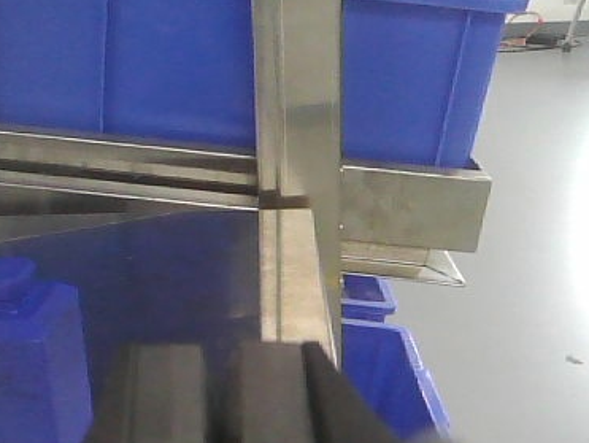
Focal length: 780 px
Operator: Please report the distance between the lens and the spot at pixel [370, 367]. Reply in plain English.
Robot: Looks like 118.1 cm.
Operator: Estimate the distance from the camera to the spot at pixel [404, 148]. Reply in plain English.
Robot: Approximately 67.6 cm.
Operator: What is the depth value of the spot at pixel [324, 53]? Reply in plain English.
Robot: I'd estimate 56.0 cm.
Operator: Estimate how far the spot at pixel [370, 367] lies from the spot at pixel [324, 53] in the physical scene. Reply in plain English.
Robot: Around 71.0 cm, point to point.
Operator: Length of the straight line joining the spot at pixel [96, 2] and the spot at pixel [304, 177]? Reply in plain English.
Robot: I'd say 21.7 cm.
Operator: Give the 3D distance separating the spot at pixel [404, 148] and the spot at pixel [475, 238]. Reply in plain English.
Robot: Somewhere around 9.6 cm.
